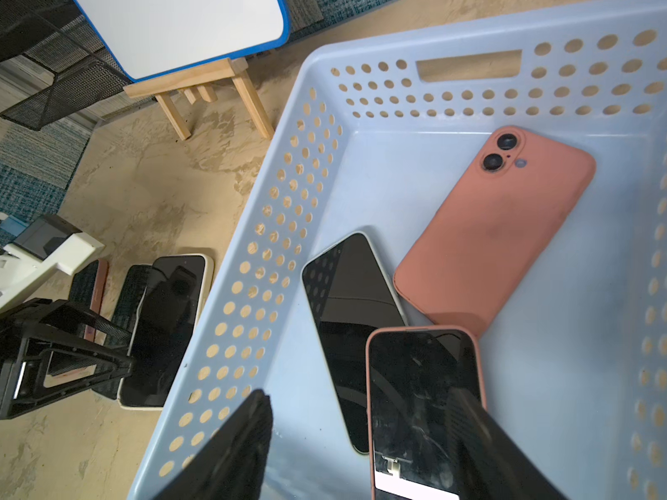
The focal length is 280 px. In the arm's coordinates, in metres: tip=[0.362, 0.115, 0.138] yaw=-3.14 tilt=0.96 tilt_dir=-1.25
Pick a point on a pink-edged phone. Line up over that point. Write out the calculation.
Pink-edged phone: pixel (422, 380)
Going straight down, the gripper lands at: (425, 397)
Error right in the image ≈ -0.001 m
Error up in the image ≈ 0.009 m
Image right, in the arm's axes = (cos(yaw), sin(yaw)) = (cos(-3.14), sin(-3.14)) = (-1.000, -0.002)
Image up, in the arm's axes = (-sin(yaw), cos(yaw)) = (0.002, -1.000)
Move = error right × image right + error up × image up = -0.001 × (-1.000, -0.002) + 0.009 × (0.002, -1.000) = (0.001, -0.009) m
New position = tip + move = (0.362, 0.115) + (0.001, -0.009) = (0.363, 0.106) m
Distance to move = √(0.001² + (-0.009)²) = 0.009 m
Lined up to begin with (within 0.02 m)? 0.009 < 0.02, so yes
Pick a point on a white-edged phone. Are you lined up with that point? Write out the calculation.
White-edged phone: pixel (353, 320)
Going straight down, the gripper lands at: (425, 397)
Error right in the image ≈ -0.054 m
Error up in the image ≈ 0.051 m
Image right, in the arm's axes = (cos(yaw), sin(yaw)) = (cos(-3.14), sin(-3.14)) = (-1.000, -0.002)
Image up, in the arm's axes = (-sin(yaw), cos(yaw)) = (0.002, -1.000)
Move = error right × image right + error up × image up = -0.054 × (-1.000, -0.002) + 0.051 × (0.002, -1.000) = (0.054, -0.051) m
New position = tip + move = (0.362, 0.115) + (0.054, -0.051) = (0.416, 0.064) m
Distance to move = √(0.054² + (-0.051)²) = 0.074 m
Lined up (within 0.02 m)? 0.074 ≥ 0.02, so no
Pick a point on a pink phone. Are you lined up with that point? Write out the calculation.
Pink phone: pixel (495, 229)
Going straight down, the gripper lands at: (425, 397)
Error right in the image ≈ 0.060 m
Error up in the image ≈ 0.103 m
Image right, in the arm's axes = (cos(yaw), sin(yaw)) = (cos(-3.14), sin(-3.14)) = (-1.000, -0.002)
Image up, in the arm's axes = (-sin(yaw), cos(yaw)) = (0.002, -1.000)
Move = error right × image right + error up × image up = 0.060 × (-1.000, -0.002) + 0.103 × (0.002, -1.000) = (-0.060, -0.103) m
New position = tip + move = (0.362, 0.115) + (-0.060, -0.103) = (0.302, 0.012) m
Distance to move = √((-0.060)² + (-0.103)²) = 0.119 m
Lined up (within 0.02 m)? 0.119 ≥ 0.02, so no
